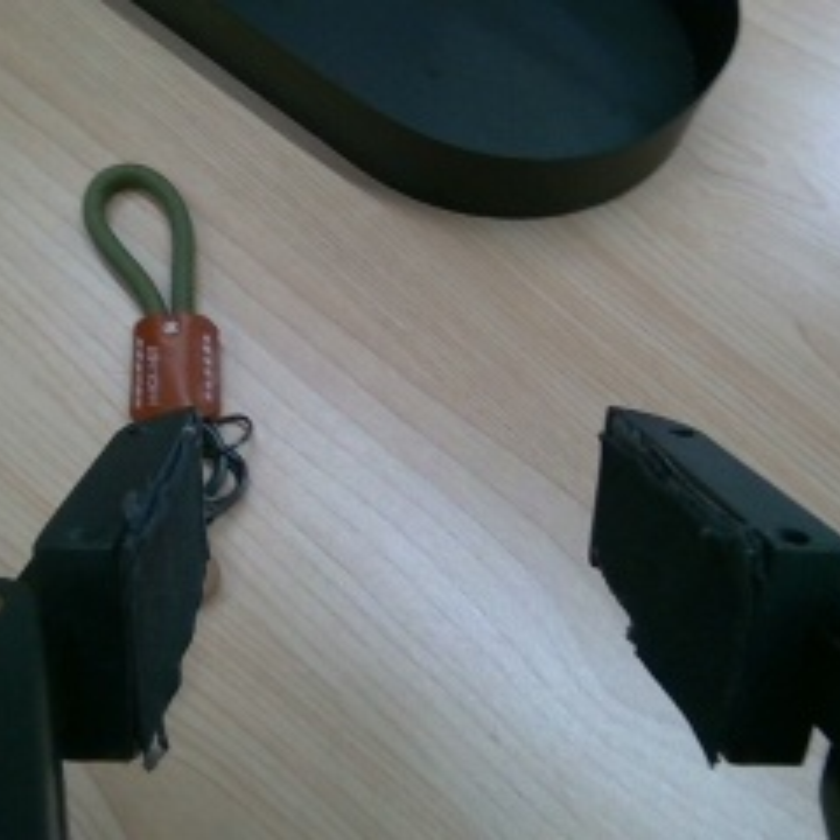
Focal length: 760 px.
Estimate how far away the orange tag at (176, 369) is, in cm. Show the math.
True size ≈ 2.4 cm
Opposite edges: (134, 369), (218, 369)
Size in pixels = 218 − 134 = 84 px
Depth = focal length × true size ÷ size in pixels = 760 × 2.4 ÷ 84 = 21.7 cm
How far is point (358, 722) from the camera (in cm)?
19.5
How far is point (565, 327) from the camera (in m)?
0.24
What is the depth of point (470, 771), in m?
0.19
